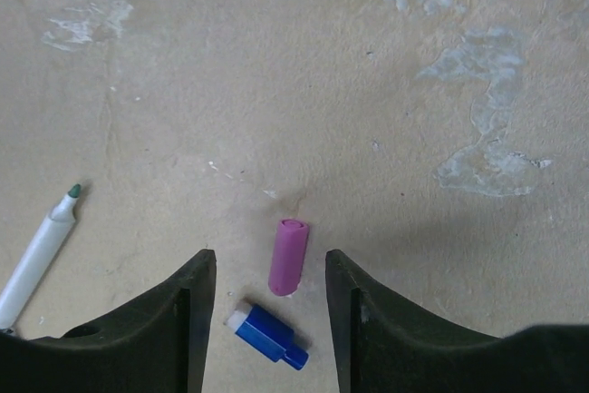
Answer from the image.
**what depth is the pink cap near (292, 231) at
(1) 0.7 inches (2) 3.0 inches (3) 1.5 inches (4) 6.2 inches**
4

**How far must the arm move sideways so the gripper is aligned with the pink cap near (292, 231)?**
0.3 inches to the right

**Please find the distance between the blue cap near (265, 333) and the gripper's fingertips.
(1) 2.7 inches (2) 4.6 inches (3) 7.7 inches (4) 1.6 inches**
4

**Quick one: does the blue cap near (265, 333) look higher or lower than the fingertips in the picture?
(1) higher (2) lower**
2

